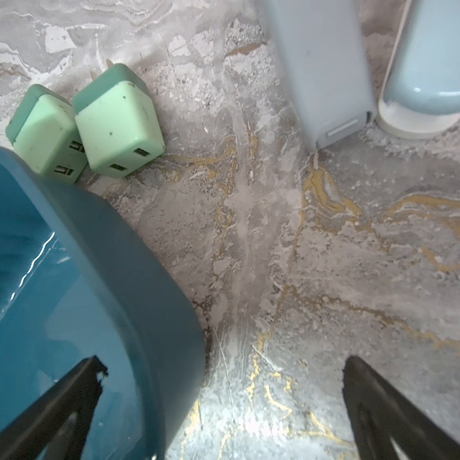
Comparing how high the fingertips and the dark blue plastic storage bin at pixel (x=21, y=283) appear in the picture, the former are lower.
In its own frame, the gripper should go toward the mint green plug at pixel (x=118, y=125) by 57 mm left and 72 mm up.
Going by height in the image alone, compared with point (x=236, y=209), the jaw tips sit lower.
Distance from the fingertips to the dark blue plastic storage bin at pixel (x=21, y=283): 179 mm.
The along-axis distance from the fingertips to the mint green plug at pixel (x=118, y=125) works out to 81 mm.
